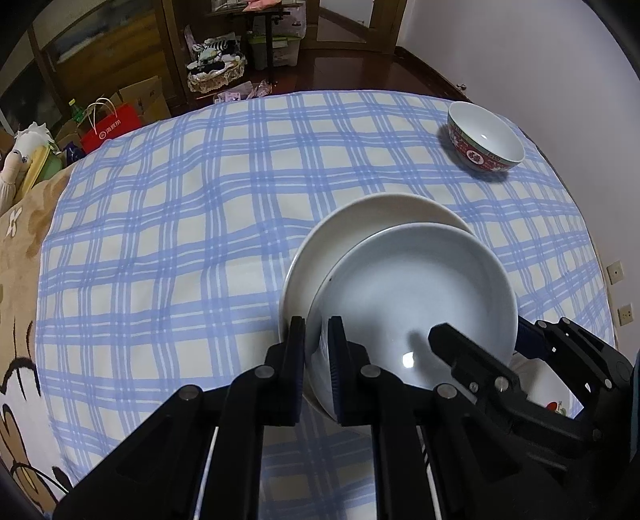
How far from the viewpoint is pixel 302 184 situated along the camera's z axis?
216 mm

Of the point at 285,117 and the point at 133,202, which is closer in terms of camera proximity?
the point at 133,202

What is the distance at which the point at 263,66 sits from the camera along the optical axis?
1.016m

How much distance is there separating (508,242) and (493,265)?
0.467 ft

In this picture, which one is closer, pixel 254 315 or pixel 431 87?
pixel 254 315

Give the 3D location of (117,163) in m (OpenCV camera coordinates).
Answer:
(-0.271, -0.130, 0.228)

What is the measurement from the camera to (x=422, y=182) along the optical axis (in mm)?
232

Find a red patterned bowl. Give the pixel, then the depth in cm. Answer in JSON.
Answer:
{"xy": [484, 136], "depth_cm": 25.4}

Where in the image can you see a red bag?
(109, 125)

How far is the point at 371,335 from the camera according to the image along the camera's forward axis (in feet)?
0.443

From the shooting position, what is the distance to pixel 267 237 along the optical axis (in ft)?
0.632

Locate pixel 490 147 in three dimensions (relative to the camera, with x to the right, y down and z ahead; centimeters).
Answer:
(23.6, -15.5, 25.5)

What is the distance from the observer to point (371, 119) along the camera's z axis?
0.267 metres

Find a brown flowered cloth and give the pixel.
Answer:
(19, 260)

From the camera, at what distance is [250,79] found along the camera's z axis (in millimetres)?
989

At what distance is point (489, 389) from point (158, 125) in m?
0.420

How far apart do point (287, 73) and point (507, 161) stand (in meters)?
1.339

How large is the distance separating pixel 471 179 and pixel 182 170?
12.82 inches

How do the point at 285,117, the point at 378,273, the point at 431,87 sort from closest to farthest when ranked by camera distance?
the point at 378,273
the point at 285,117
the point at 431,87

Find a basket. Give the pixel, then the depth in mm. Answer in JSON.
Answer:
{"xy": [215, 75], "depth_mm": 762}

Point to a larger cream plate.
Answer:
(360, 224)

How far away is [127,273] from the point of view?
176 mm

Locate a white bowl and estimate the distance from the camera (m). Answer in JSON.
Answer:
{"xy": [412, 296], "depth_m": 0.138}
